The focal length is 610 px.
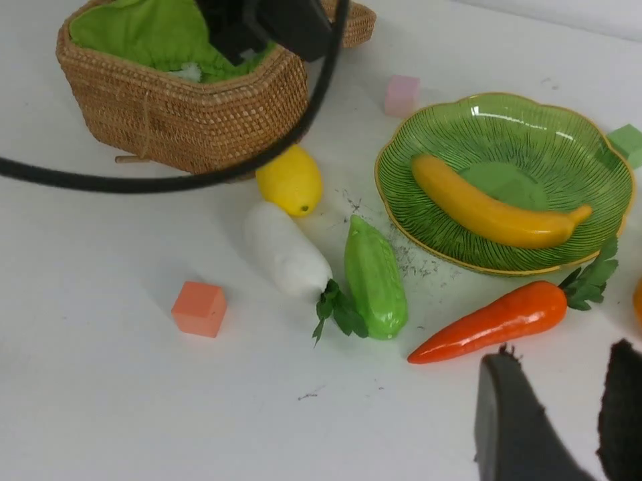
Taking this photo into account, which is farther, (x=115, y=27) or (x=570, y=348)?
(x=115, y=27)

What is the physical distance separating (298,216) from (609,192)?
0.31 meters

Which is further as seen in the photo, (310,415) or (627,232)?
(627,232)

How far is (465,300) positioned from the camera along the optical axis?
1.861 ft

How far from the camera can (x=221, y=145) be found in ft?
2.07

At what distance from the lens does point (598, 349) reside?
525 mm

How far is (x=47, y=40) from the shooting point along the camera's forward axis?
908mm

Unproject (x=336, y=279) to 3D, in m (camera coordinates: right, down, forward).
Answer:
(0.015, 0.038, 0.593)

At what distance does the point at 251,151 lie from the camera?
65.1cm

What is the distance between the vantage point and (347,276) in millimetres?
565

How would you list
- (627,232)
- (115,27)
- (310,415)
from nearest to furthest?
(310,415)
(627,232)
(115,27)

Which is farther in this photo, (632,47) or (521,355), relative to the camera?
(632,47)

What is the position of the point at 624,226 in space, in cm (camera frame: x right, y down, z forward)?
(27.9, -1.3, 56.0)

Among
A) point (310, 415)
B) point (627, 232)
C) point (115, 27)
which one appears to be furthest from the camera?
point (115, 27)

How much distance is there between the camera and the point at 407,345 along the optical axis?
54.1 centimetres

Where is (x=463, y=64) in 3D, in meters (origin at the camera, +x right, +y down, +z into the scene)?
(0.185, -0.229, 0.795)

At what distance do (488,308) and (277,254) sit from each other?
0.649 feet

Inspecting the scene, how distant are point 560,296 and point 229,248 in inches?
12.65

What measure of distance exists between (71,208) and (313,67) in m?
0.36

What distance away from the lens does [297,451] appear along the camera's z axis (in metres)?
0.49

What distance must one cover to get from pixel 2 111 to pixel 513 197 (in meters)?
0.66

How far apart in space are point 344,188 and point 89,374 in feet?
1.05

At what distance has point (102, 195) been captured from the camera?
2.275 ft
